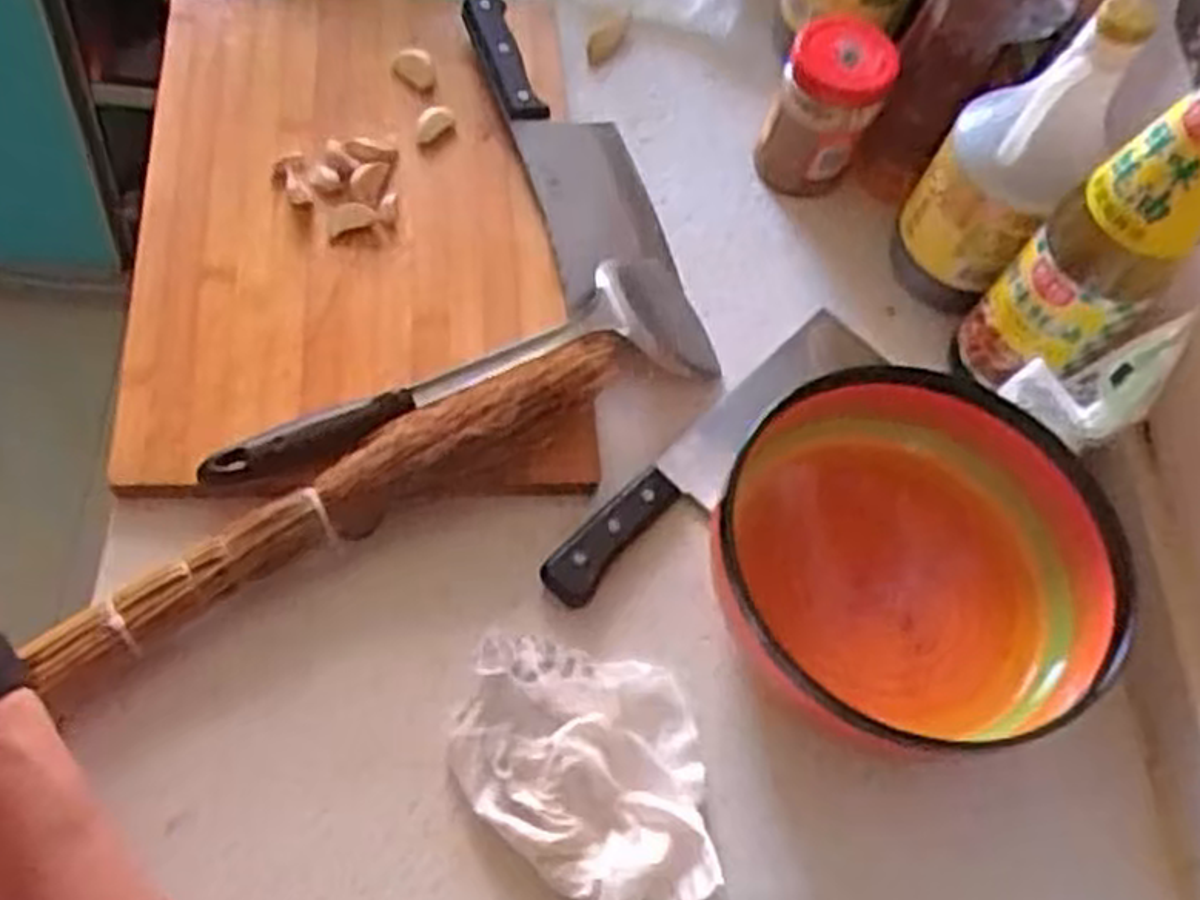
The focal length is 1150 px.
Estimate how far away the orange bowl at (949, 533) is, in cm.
61.6
